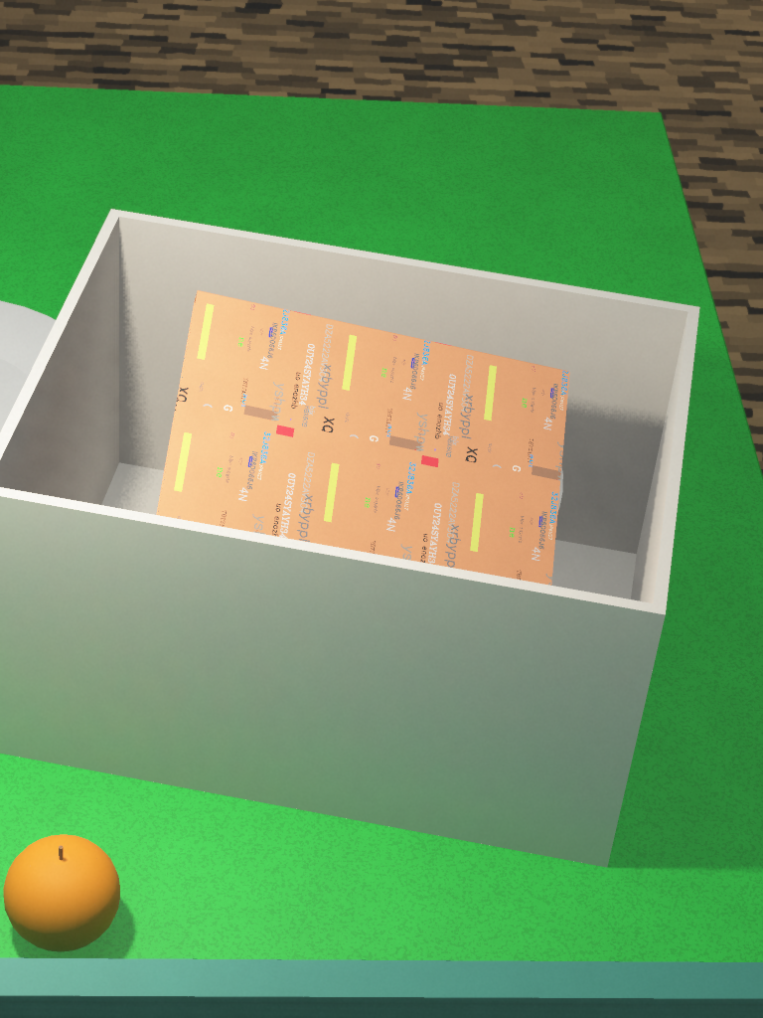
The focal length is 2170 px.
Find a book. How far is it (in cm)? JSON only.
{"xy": [366, 440], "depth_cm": 132.3}
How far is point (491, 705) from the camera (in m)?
1.282
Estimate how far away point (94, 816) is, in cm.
135.5
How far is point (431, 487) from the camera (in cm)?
132.0
